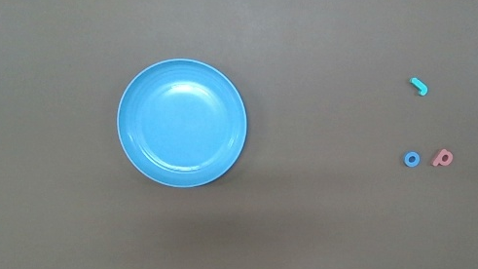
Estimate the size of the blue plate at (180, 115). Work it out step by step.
Real size ~ 19.7 cm
Opposite edges: (182, 58), (182, 186)
Size in the image = 186 - 58 = 128 px
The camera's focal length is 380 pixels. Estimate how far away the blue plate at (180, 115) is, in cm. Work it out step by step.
Depth = focal length * real size / size in the image = 380 * 19.7 / 128 = 58.5 cm
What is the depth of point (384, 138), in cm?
61.5
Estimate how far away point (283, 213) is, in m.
0.63
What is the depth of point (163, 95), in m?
0.59
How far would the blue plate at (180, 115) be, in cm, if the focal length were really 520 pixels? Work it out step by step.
Depth = focal length * real size / size in the image = 520 * 19.7 / 128 = 80.0 cm
